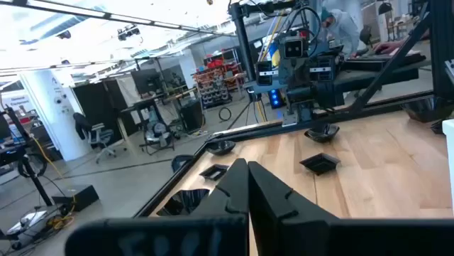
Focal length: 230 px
> How far must the jaws travel forward to reach the level of the small dark plate at (216, 171)?
Approximately 15.2 in.
> Tell me whether the small dark plate at (216, 171) is above or below the gripper axis in the wrist view, and how far.
About 8.8 in down.
> How much do the fingers need to go left or right to get in line with the small dark plate at (216, 171)?
Best guess: 1.6 in to the left.
